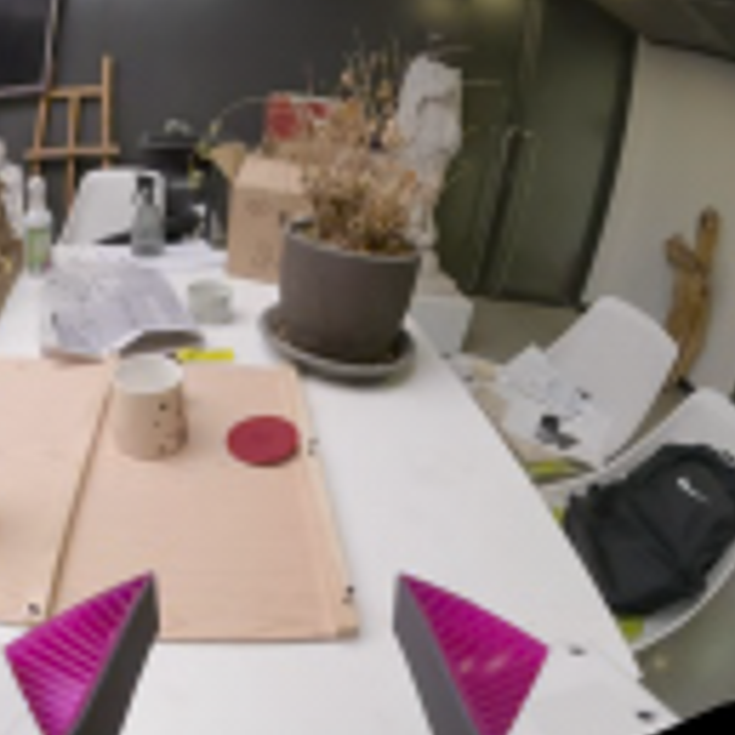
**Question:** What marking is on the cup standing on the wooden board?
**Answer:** It has small dark spots on its side.

**Question:** I'm trying to figure out if the small cup located at x=150, y=413 or the spot at pixel x=242, y=293 is closer to the camera. Which?
**Answer:** The small cup located at x=150, y=413.

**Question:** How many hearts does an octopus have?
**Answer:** An octopus has three hearts.

**Question:** From where this photo was taken, how far away is the white table located at x=498, y=561?
**Answer:** Approx. 1.7 ft.

**Question:** camera to the spot at pixel x=213, y=640 longer than camera to the spot at pixel x=527, y=128?
**Answer:** No.

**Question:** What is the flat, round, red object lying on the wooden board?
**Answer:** A red disc, possibly a coaster

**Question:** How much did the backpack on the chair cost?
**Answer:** The photo can't show that

**Question:** Relative to the camera, is the spot at pixel x=441, y=99 farther off than the spot at pixel x=675, y=282?
**Answer:** No.

